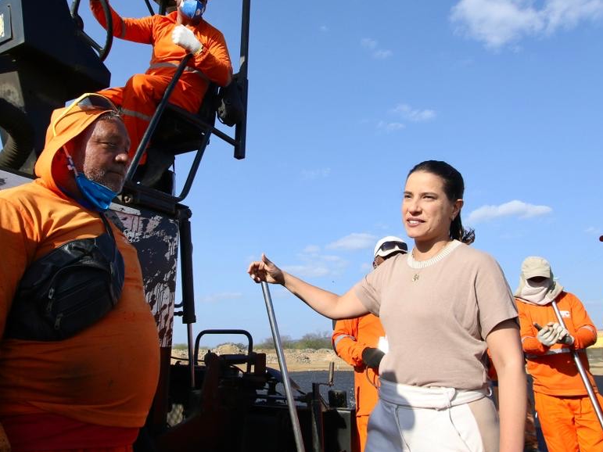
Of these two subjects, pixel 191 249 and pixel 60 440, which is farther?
pixel 191 249

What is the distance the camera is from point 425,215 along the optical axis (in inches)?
86.7

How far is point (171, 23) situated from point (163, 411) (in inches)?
103

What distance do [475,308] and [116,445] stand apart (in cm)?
137

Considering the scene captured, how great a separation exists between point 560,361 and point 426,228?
319 cm

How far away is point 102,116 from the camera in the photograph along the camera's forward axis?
207cm

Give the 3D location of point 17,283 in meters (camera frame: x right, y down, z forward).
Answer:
(-0.90, 0.18, 1.65)

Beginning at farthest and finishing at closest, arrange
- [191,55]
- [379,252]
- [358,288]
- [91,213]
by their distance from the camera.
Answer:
1. [379,252]
2. [191,55]
3. [358,288]
4. [91,213]

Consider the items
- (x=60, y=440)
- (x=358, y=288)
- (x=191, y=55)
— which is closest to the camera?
(x=60, y=440)

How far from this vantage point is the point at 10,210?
1682 mm

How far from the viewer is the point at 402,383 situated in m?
2.14

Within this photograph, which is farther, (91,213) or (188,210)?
(188,210)

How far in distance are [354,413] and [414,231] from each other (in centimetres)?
295

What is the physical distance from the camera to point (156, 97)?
10.6 feet

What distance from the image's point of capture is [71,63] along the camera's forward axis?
3.10 m

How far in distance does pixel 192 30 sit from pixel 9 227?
2.34 m

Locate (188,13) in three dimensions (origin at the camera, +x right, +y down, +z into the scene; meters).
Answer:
(-0.80, -1.50, 3.67)

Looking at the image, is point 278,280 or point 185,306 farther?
point 185,306

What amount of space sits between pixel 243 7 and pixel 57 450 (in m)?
3.42

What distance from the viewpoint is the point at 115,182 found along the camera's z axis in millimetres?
2080

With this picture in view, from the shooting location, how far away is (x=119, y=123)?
213 cm

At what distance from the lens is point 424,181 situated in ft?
7.29

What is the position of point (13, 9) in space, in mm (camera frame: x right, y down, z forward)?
(-1620, -1218, 2895)
